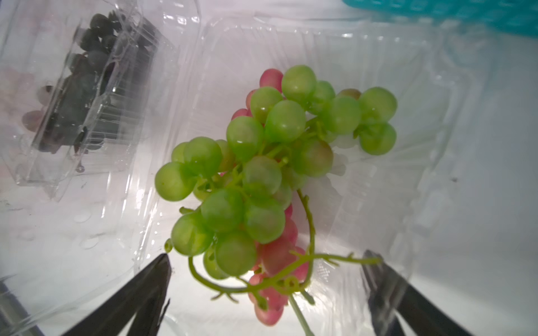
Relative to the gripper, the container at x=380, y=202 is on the right.
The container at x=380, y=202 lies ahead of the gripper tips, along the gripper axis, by 0.037 meters.
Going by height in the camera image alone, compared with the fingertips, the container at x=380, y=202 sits higher.
